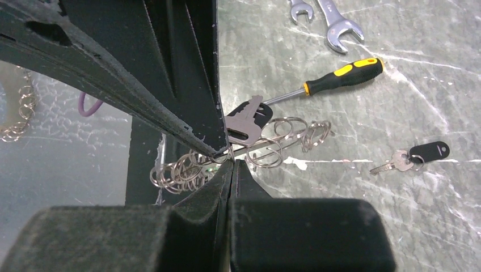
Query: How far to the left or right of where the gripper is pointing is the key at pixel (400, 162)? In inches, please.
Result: 7.9 in to the right.
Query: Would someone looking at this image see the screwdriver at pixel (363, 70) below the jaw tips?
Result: No.
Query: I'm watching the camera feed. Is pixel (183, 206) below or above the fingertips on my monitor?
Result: Below.
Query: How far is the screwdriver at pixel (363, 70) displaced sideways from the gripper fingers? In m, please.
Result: 0.155 m to the right.
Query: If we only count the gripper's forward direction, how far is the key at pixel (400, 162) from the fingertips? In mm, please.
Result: About 91 mm.
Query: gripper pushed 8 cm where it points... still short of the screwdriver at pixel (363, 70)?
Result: Yes.
